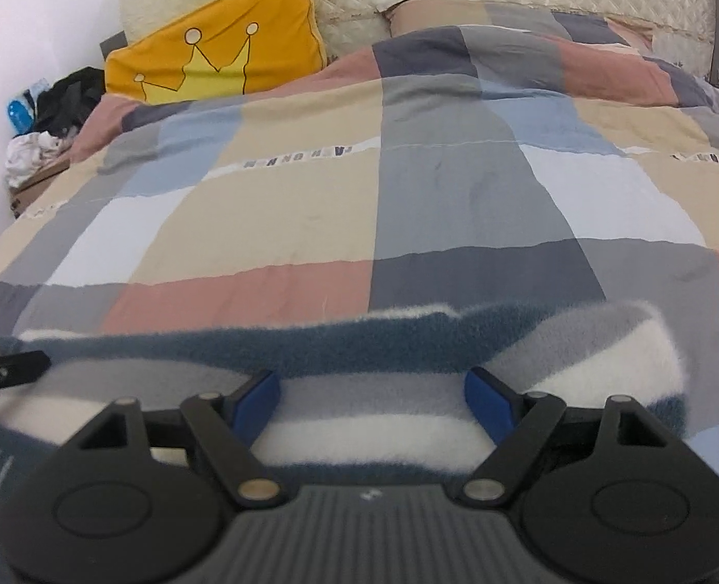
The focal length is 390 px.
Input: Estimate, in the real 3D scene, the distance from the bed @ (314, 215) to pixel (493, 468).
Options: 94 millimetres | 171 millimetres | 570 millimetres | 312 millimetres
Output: 312 millimetres
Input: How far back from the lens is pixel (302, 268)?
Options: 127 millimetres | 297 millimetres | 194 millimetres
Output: 297 millimetres
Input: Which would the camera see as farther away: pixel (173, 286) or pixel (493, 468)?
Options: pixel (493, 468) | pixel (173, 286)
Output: pixel (173, 286)
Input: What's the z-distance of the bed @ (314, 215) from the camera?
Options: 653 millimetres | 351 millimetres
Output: 351 millimetres
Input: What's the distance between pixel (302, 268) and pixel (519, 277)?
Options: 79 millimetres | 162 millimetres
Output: 162 millimetres
